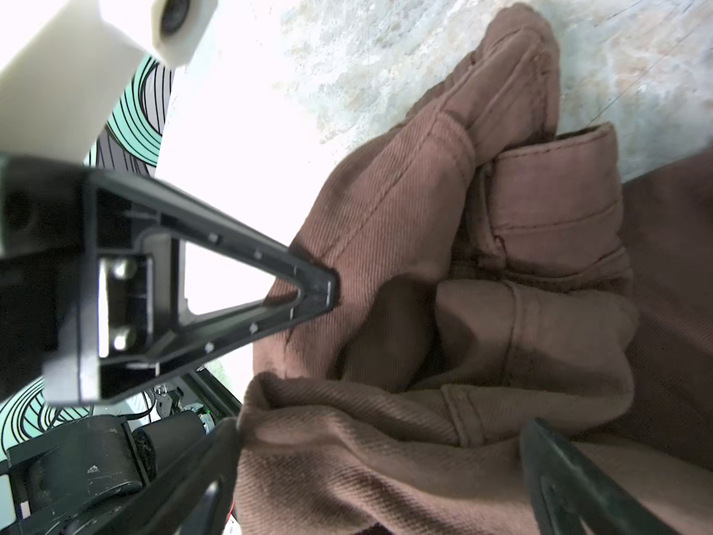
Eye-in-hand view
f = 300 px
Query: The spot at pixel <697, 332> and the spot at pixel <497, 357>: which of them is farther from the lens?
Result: The spot at pixel <697, 332>.
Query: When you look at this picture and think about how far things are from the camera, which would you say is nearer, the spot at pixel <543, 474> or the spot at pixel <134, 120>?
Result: The spot at pixel <543, 474>.
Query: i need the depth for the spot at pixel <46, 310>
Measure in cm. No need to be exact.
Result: 9 centimetres.
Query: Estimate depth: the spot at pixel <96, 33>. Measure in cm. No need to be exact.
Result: 9 centimetres.
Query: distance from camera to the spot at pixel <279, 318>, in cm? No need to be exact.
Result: 12 centimetres.
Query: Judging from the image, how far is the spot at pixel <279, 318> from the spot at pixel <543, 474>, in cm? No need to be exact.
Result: 9 centimetres.
